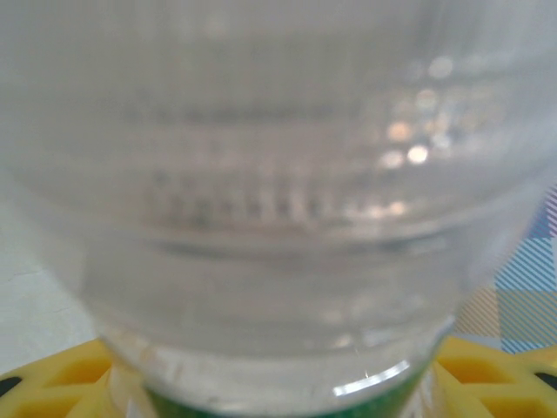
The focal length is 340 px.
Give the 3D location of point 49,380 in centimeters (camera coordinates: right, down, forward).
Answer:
(-4.1, 3.1, 6.1)

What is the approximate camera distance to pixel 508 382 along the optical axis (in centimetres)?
6.0

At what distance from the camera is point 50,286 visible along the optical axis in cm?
21.3

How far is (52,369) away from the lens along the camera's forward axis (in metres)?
0.065

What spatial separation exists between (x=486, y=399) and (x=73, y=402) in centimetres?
6.9

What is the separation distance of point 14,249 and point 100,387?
188 millimetres

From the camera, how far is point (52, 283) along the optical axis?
214mm

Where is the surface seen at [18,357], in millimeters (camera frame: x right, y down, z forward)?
(-149, 86, 198)

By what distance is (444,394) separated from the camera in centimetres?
5.8

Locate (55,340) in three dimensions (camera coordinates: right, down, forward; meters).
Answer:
(-0.137, 0.082, 0.212)

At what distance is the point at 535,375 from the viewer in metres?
0.063

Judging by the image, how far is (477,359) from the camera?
0.224 feet

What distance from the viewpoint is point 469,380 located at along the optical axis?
69mm

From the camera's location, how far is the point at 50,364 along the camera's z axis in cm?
6.7
